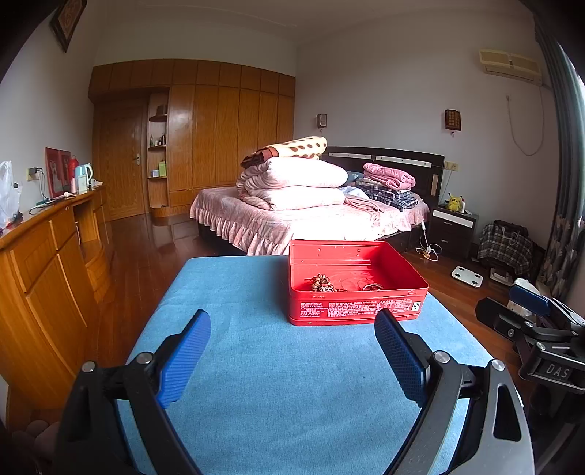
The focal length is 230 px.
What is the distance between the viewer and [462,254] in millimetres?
1757

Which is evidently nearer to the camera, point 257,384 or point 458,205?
point 257,384

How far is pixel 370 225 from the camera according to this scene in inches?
58.29

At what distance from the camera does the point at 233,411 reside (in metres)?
0.20

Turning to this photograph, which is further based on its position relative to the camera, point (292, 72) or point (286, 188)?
point (292, 72)

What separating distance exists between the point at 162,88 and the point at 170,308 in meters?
3.60

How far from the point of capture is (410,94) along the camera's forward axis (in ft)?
6.65

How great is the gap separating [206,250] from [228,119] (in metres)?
2.35

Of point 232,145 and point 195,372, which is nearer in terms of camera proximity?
point 195,372

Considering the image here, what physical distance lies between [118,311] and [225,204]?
1.10 metres

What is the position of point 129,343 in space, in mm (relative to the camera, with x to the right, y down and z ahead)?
(-819, 475, 833)

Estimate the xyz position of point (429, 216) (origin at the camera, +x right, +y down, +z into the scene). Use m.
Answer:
(1.444, -0.342, 2.028)

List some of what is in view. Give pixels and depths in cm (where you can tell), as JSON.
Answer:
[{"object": "wardrobe", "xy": [219, 127], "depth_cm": 304.0}, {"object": "red tin", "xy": [356, 307], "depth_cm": 34.2}, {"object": "bench", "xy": [292, 365], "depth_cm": 27.6}, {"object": "sideboard", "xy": [48, 262]}, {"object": "nightstand", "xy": [453, 228], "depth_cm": 178.1}, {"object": "bed", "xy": [310, 219], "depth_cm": 120.6}]

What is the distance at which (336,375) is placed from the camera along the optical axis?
26.0 cm

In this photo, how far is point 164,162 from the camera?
2.84 metres

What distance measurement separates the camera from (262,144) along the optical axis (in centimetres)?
359.4

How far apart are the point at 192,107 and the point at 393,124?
2.88m

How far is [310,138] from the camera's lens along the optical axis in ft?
4.58
